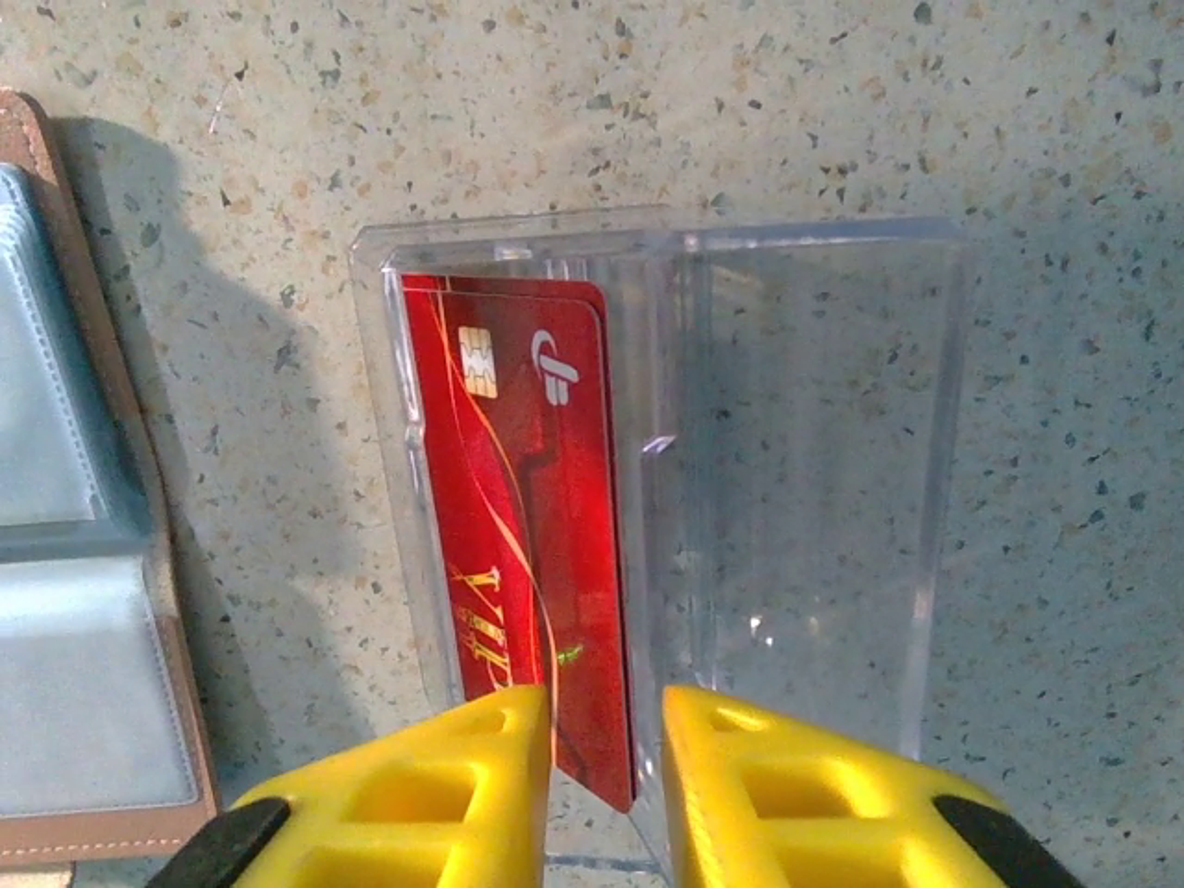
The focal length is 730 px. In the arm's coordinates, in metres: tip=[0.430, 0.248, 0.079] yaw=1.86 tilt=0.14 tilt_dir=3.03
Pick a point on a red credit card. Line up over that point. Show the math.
Red credit card: pixel (530, 520)
Spot straight below the gripper: (598, 640)
Gap right in the picture ~ -0.010 m
Gap up in the picture ~ 0.015 m
Picture right, in the arm's axes = (cos(yaw), sin(yaw)) = (cos(1.86), sin(1.86)) = (-0.285, 0.958)
Picture up, in the arm's axes = (-sin(yaw), cos(yaw)) = (-0.958, -0.285)
Move = gap right * picture right + gap up * picture up = -0.010 * (-0.285, 0.958) + 0.015 * (-0.958, -0.285) = (-0.012, -0.014) m
New position = tip + move = (0.430, 0.248) + (-0.012, -0.014) = (0.418, 0.234) m
Length of the move = sqrt((-0.012)**2 + (-0.014)**2) = 0.018 m
Lined up to begin with (within 0.02 m)? 0.018 < 0.02, so yes
